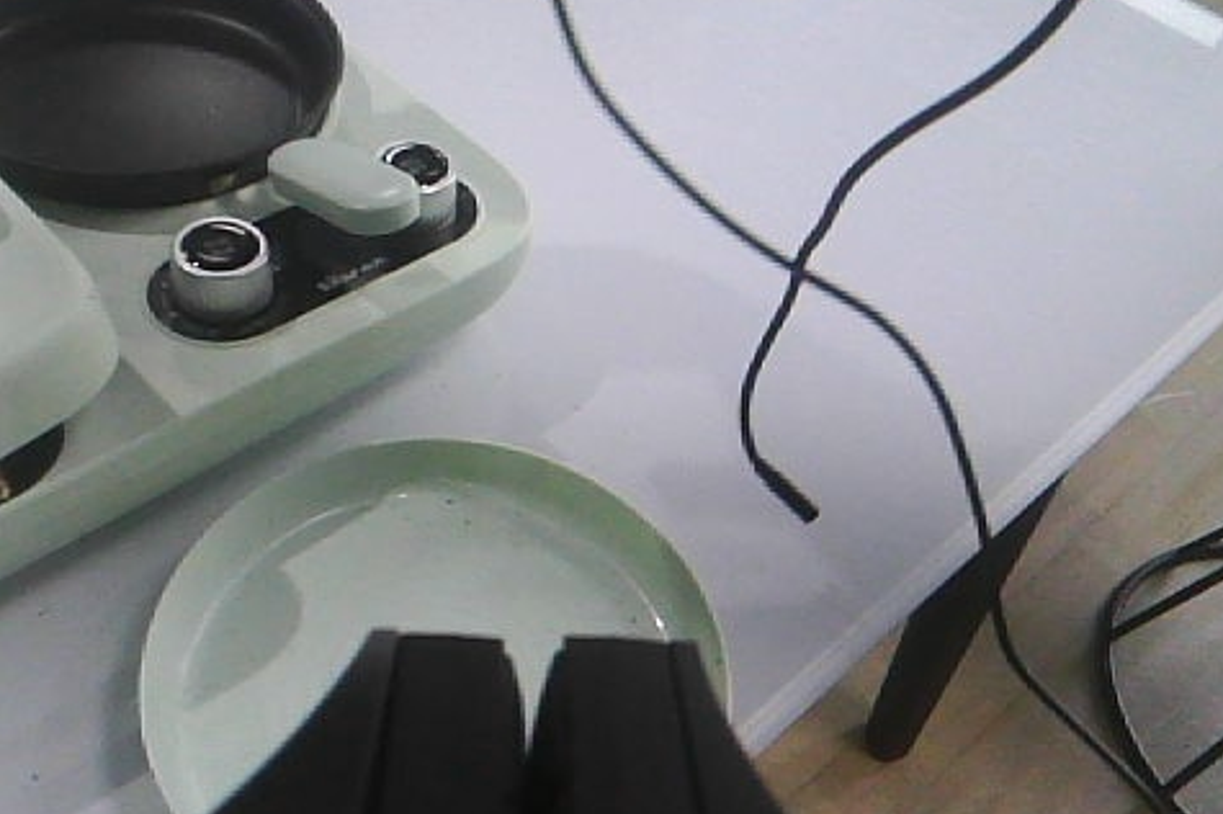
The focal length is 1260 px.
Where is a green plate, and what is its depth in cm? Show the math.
Pixel: (420, 537)
Edge pixels: (143, 667), (667, 544)
Size in the image = sqrt((667 - 143)**2 + (667 - 544)**2) = 538 px
True size ~ 17.7 cm
Distance from the camera = focal length * true size / size in the image = 1260 * 17.7 / 538 = 41.5 cm
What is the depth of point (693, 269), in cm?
57.1
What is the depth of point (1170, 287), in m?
0.600
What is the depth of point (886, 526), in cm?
48.7
